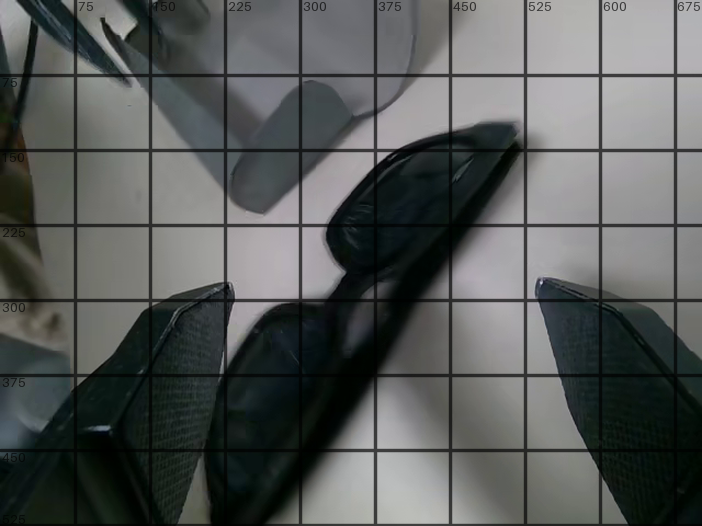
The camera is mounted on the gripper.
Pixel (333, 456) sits 11.9 centimetres from the camera.
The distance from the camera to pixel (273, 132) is 16.1 centimetres.
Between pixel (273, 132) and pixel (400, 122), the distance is 4.8 centimetres.
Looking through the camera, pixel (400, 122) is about 16.4 centimetres away.
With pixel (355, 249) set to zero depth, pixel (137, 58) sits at 7.3 centimetres.
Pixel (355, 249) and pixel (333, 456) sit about 6.1 centimetres from each other.
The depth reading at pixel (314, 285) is 14.7 centimetres.
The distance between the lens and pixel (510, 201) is 13.0 centimetres.
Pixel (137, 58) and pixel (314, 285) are 15.6 centimetres apart.
